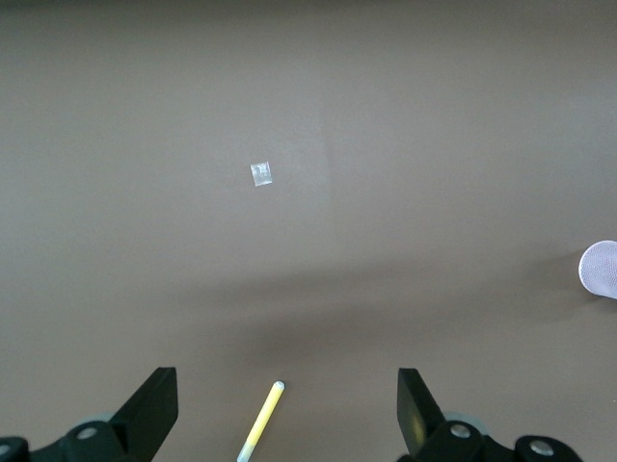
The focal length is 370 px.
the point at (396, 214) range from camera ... 52.0 cm
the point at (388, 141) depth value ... 51.1 cm
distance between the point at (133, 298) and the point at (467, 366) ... 48.5 cm
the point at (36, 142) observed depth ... 49.3 cm
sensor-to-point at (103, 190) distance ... 50.1 cm
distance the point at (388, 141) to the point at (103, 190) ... 39.1 cm
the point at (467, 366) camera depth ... 54.2 cm
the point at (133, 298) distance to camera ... 51.5 cm
